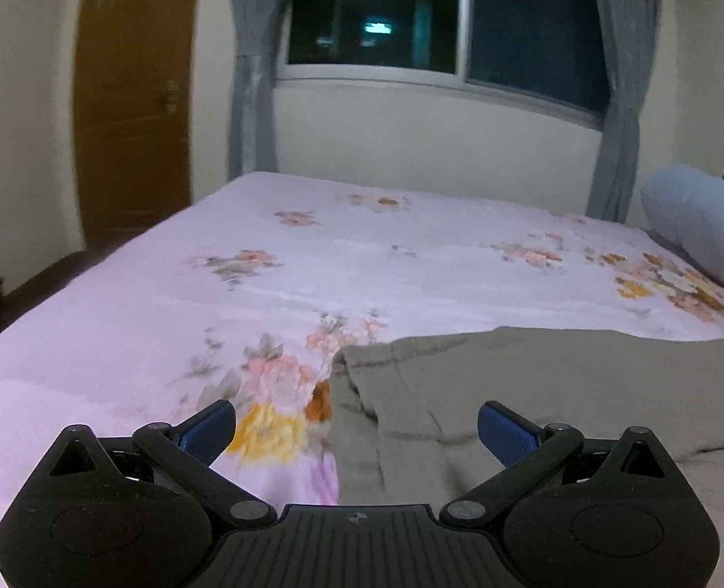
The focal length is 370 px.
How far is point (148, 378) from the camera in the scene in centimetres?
28.1

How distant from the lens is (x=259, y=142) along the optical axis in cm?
139.4

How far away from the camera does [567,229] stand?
86.5 centimetres

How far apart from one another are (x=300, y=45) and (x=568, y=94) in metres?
1.246

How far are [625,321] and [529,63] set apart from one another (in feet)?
4.858

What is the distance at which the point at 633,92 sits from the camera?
1179 millimetres

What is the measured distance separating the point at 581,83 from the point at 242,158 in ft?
5.259

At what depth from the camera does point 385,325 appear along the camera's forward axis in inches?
15.47

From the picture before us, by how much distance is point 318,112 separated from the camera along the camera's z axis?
143.8 centimetres

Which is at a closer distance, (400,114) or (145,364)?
(145,364)

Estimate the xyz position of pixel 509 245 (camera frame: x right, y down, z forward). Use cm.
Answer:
(28.4, -9.7, 67.0)

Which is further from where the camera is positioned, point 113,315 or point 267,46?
point 267,46

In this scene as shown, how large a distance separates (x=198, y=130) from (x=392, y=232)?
127.8 centimetres

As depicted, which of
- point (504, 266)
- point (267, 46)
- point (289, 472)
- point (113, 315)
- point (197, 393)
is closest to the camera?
point (289, 472)

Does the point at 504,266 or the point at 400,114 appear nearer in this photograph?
the point at 504,266

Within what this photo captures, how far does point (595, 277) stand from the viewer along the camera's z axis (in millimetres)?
562

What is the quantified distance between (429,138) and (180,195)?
46.34 inches

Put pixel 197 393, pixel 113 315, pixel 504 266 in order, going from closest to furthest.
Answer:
1. pixel 197 393
2. pixel 113 315
3. pixel 504 266

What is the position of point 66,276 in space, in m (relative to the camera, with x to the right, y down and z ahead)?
(-1.598, -0.126, 1.533)

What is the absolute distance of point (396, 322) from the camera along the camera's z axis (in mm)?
399

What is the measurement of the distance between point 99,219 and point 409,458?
213.5 cm

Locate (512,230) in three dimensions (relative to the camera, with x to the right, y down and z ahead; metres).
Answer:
(0.334, -0.144, 0.767)

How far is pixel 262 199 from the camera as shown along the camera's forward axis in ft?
2.830
